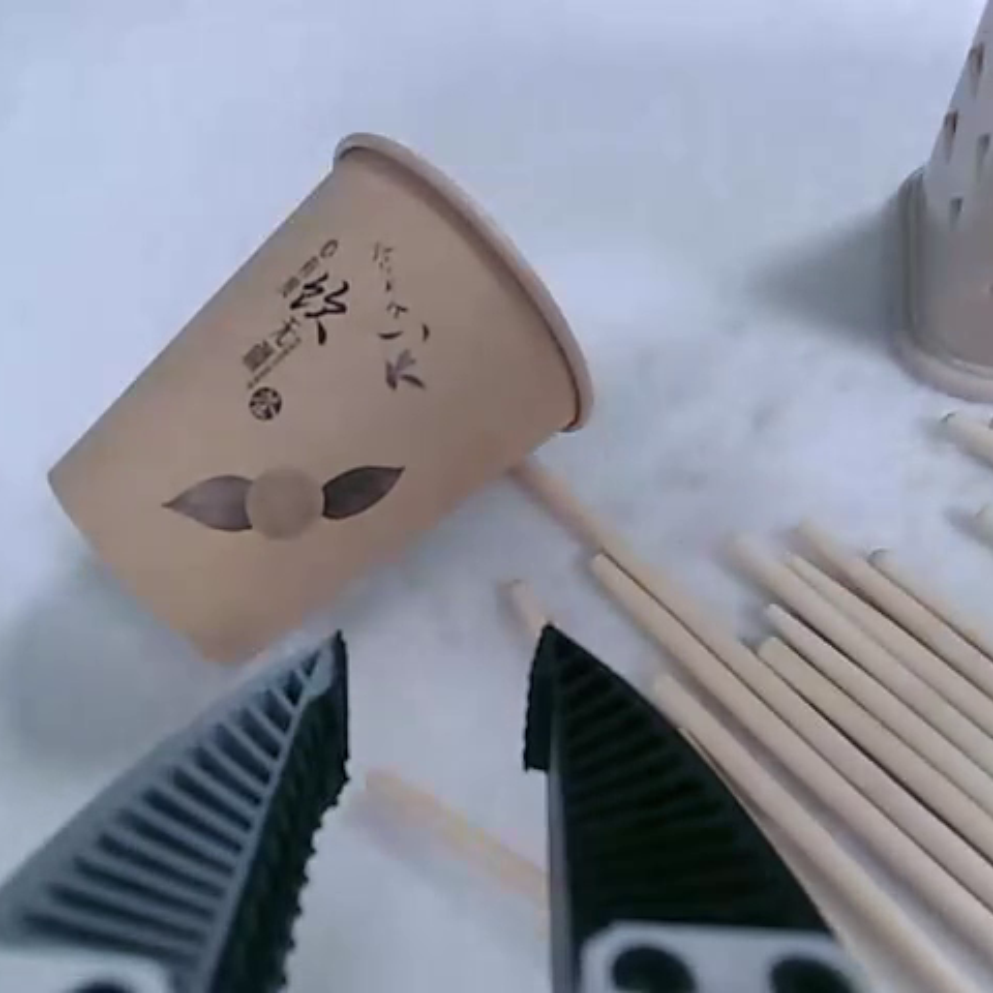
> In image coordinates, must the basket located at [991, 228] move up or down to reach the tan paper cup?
down
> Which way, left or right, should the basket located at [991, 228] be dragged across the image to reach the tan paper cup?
left
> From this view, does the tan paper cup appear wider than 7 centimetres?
no
